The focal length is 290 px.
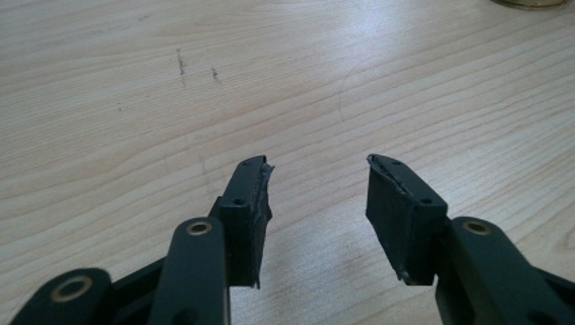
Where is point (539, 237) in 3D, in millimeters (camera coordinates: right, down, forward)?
(110, 33, 127)

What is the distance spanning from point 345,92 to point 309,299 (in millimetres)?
118

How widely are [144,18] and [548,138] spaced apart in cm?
28.6

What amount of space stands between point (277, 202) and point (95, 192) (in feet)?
0.316

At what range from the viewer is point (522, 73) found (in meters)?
0.177

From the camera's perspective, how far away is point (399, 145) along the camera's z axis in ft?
0.513

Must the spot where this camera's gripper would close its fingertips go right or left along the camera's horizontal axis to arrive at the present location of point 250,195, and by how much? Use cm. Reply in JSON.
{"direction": "left", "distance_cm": 2.0}

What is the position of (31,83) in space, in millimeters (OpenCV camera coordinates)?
(-177, -55, 203)

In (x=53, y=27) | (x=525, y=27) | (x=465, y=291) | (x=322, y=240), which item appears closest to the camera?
(x=465, y=291)

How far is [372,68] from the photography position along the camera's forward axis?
188 millimetres

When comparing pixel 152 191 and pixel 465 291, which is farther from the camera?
pixel 152 191

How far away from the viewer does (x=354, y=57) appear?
0.640 ft

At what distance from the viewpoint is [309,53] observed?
0.654ft

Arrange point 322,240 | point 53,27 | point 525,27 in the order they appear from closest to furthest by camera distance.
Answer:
point 322,240 < point 525,27 < point 53,27

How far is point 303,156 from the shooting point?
157 mm

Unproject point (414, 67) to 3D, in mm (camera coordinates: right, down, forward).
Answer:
(82, -61, 187)

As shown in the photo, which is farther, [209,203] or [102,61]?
[102,61]

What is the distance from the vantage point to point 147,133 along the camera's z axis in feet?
0.564

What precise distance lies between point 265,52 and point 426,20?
11.9 centimetres

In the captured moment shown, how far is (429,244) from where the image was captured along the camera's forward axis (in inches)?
2.92

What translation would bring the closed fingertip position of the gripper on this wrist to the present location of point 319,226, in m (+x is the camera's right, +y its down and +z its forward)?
(0.005, 0.023, 0.024)

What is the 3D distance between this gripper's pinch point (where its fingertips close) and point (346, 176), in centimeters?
4.1

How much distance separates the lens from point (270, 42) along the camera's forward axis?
0.209 metres

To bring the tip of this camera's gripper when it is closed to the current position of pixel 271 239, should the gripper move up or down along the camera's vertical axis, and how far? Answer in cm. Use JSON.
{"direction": "down", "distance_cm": 2.9}

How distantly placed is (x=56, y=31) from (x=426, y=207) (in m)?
0.296

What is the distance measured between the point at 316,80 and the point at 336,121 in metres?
0.035

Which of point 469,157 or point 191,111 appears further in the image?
point 191,111
